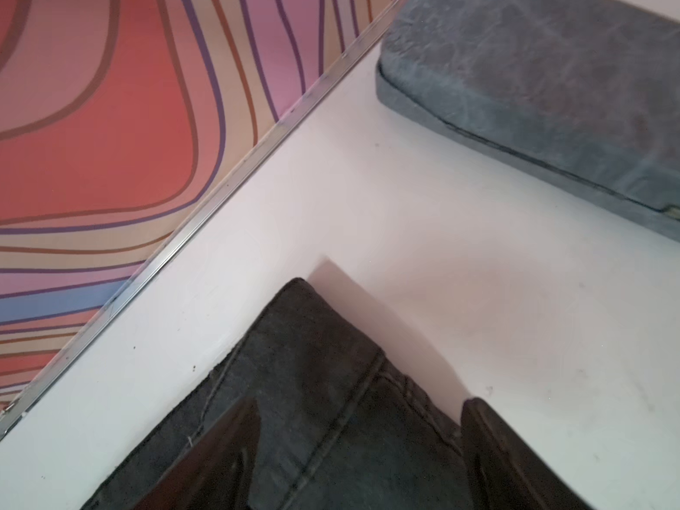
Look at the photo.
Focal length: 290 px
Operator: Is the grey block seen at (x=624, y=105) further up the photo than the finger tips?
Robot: Yes.
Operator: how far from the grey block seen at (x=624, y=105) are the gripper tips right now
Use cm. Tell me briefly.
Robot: 14.4 centimeters, roughly.
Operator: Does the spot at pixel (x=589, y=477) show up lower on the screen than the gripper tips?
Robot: Yes.
